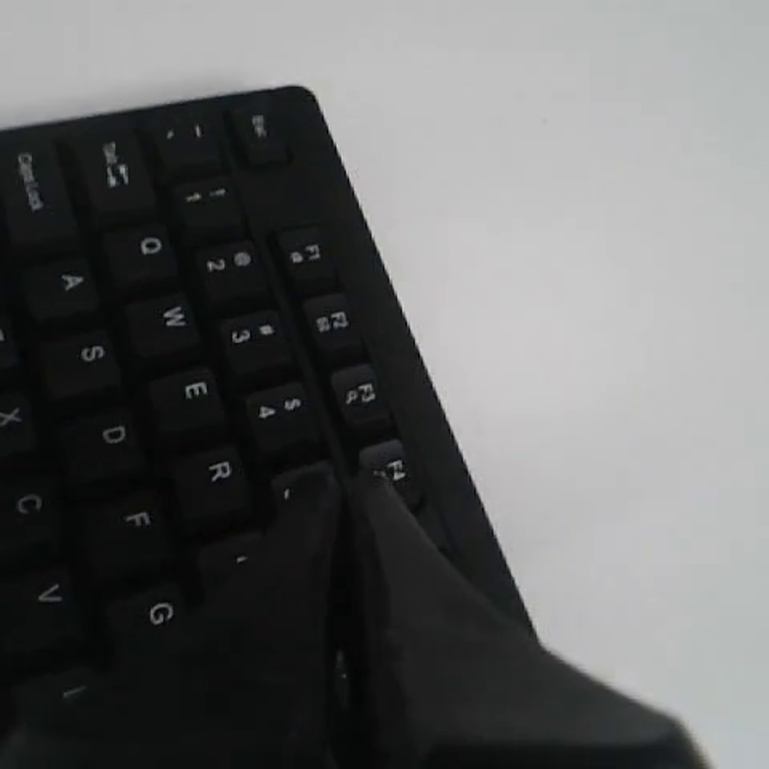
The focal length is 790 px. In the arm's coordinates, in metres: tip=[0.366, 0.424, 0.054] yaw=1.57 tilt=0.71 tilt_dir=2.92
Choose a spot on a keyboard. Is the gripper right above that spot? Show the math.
Keyboard: at (106, 324)
Going straight down, the gripper lands at: (275, 592)
Offset right in the picture: about -0.043 m
Offset up in the picture: about 0.056 m
Picture right, in the arm's axes = (cos(yaw), sin(yaw)) = (cos(1.57), sin(1.57)) = (0.001, 1.000)
Picture up, in the arm's axes = (-sin(yaw), cos(yaw)) = (-1.000, 0.001)
Move = offset right * picture right + offset up * picture up = -0.043 * (0.001, 1.000) + 0.056 * (-1.000, 0.001) = (-0.056, -0.043) m
Target = tip + move = (0.366, 0.424) + (-0.056, -0.043) = (0.310, 0.381) m
Length of the move = sqrt((-0.056)^2 + (-0.043)^2) = 0.071 m
Lined up (within 0.02 m)? 0.071 >= 0.02, so no
